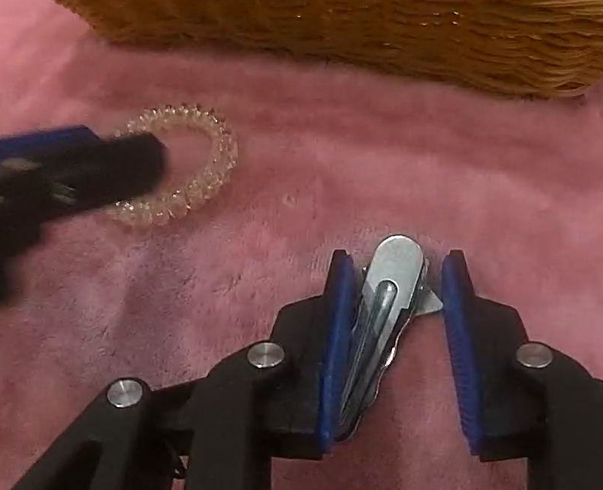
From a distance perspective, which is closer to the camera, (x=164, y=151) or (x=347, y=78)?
(x=164, y=151)

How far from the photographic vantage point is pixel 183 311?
128 mm

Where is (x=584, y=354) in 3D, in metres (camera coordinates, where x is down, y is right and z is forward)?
(0.032, 0.070, 0.102)

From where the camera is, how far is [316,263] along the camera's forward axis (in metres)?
0.130

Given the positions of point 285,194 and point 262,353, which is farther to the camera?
point 285,194

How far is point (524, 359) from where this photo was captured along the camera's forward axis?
7.6 centimetres

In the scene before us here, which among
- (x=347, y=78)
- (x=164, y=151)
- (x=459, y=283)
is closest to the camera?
(x=459, y=283)

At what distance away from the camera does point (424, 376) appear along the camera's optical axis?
10.9 cm

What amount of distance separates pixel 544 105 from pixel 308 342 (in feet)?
0.400

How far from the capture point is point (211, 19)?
16.1cm

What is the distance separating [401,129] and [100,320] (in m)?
0.115

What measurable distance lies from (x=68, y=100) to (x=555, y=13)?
0.641 feet

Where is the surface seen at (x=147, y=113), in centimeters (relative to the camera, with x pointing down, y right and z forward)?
(-4.8, -6.2, 17.0)

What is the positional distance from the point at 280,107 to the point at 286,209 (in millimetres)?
44

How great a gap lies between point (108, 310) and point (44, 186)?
0.047m

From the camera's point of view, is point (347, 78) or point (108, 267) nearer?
point (108, 267)

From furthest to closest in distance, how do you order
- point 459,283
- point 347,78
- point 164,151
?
point 347,78 > point 164,151 > point 459,283

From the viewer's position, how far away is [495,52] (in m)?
0.127

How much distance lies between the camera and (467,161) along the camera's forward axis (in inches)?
5.43

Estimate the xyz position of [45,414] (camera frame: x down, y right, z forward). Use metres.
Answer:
(0.053, -0.078, 0.118)

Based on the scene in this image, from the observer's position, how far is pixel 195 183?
147 millimetres

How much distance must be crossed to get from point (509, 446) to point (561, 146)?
4.26 inches

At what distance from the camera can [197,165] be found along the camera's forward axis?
0.497 feet
